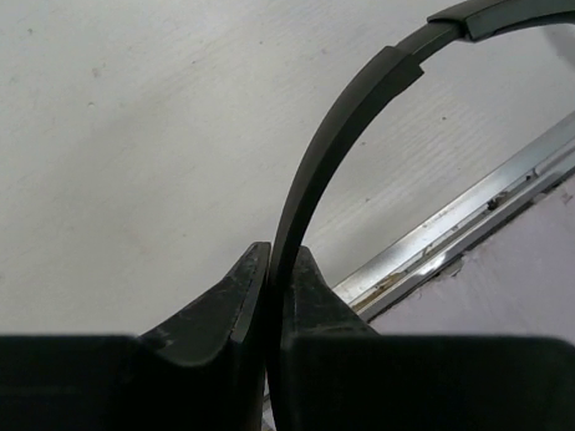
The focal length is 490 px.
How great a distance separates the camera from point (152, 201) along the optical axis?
31.7cm

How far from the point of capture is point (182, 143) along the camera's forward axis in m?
0.315

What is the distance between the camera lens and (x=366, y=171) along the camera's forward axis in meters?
0.331

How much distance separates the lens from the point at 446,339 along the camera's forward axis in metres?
0.034

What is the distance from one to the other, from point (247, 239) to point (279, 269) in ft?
0.719

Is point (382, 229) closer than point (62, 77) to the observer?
No

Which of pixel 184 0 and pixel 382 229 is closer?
pixel 184 0

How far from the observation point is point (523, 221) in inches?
13.66

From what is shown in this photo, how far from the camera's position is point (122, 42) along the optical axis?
11.90 inches

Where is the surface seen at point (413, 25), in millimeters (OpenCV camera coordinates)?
(85, -128, 322)

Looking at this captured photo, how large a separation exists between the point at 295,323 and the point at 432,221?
0.907ft

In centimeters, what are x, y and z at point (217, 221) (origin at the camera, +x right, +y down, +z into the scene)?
(-4.6, 0.3, 32.4)

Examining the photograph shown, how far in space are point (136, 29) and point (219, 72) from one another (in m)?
0.057

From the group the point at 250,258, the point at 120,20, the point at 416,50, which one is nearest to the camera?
the point at 416,50

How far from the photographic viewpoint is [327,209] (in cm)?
33.2

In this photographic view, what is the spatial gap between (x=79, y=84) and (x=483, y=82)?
0.268m

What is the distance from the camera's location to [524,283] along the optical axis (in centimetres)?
35.2

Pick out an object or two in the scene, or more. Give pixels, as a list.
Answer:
- thin band [345, 107]
